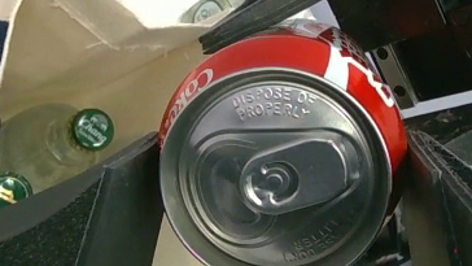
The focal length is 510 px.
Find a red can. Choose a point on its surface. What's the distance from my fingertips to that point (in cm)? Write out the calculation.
Where the fingertips would meet: at (283, 142), depth ~ 14.9 cm
Red can: at (284, 138), depth ~ 11.7 cm
Forward = object depth - fingertip depth = 11.7 - 14.9 = -3.2 cm
Right of the fingertips ~ 0.2 cm
Down from the fingertips ~ -0.5 cm
Straight-line distance = sqrt(forward**2 + right**2 + down**2) = sqrt((-3.2)**2 + 0.2**2 + (-0.5)**2) = 3.2 cm
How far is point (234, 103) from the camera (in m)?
0.12
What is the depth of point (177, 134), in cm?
12.0
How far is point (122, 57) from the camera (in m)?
0.30
